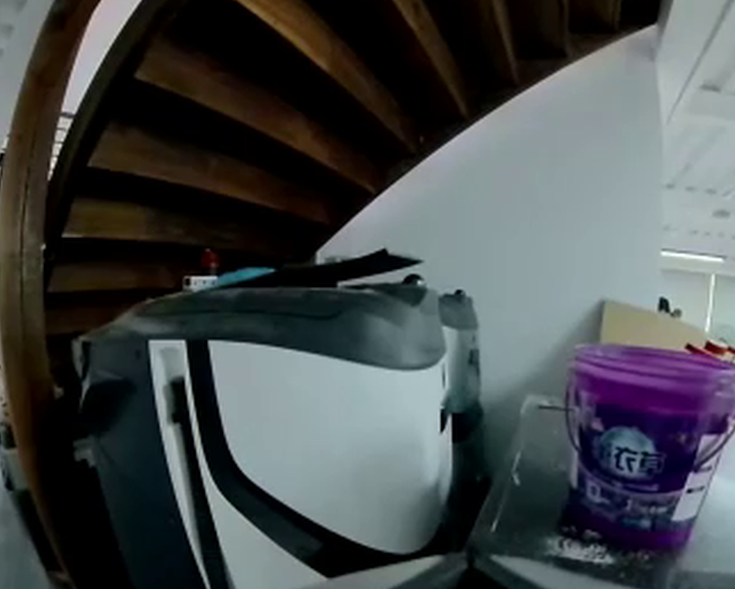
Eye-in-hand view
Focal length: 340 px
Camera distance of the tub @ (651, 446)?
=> 18.0 centimetres.
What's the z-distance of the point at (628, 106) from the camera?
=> 126.5 centimetres.
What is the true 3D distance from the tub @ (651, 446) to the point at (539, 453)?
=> 23.8 centimetres.
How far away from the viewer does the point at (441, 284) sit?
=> 163.4 centimetres.
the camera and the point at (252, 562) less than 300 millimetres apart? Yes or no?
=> No.
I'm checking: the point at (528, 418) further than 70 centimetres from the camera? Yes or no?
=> No.
